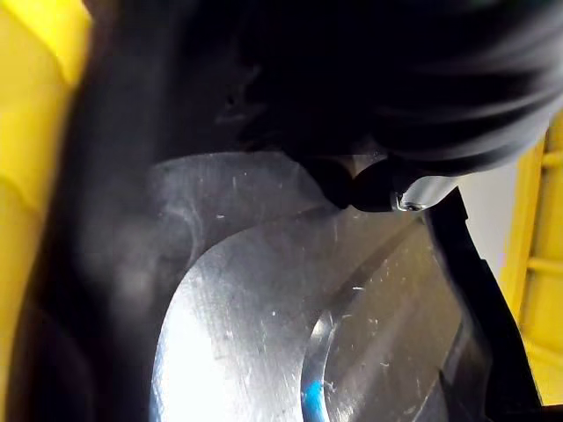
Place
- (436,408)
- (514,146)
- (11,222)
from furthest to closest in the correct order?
(436,408) > (11,222) > (514,146)

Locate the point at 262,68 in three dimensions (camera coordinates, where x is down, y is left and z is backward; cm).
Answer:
(-4.1, 0.6, -7.0)

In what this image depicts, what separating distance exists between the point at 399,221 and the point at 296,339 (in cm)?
8.0

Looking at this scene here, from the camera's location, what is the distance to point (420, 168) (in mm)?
83

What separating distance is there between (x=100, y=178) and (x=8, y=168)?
0.028 meters

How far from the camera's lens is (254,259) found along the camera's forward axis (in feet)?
0.292

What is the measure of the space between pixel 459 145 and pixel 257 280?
6.9 centimetres

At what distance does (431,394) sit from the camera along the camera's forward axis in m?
0.111

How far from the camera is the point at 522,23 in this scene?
0.071 metres

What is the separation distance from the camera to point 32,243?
0.211 feet

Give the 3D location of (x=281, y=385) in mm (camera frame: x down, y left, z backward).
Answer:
(51, 1, -84)

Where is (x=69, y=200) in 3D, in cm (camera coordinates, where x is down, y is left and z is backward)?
(-0.9, 8.6, -10.5)

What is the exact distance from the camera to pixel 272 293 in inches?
3.61

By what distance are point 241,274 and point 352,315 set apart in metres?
0.054

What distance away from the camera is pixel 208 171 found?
8.0cm

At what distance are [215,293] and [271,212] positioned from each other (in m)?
0.033

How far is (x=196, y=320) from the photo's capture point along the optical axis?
7.3cm

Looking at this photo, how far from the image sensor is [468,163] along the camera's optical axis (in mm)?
70

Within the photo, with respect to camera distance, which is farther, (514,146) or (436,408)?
(436,408)

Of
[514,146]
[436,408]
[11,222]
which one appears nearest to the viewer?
[514,146]

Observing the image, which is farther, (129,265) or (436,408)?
(436,408)

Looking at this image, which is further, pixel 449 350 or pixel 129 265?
pixel 449 350

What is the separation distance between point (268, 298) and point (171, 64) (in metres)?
0.072
